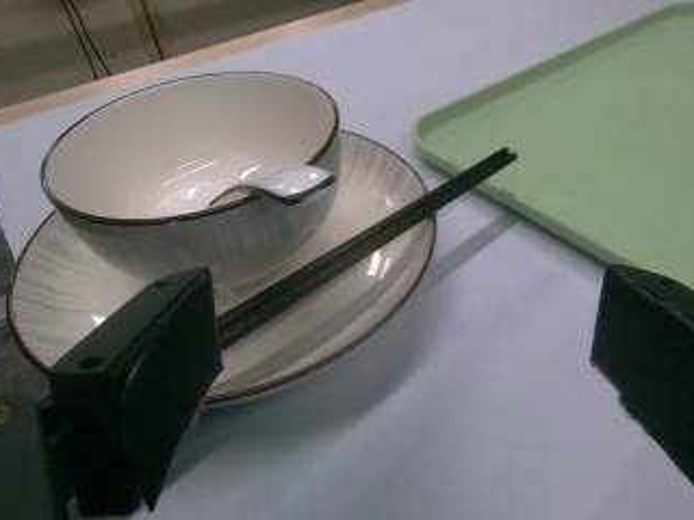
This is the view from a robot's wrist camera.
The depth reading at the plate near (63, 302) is 8.1 in.
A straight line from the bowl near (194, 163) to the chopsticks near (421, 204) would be 4.5 in long.
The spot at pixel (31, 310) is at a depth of 7.5 in.
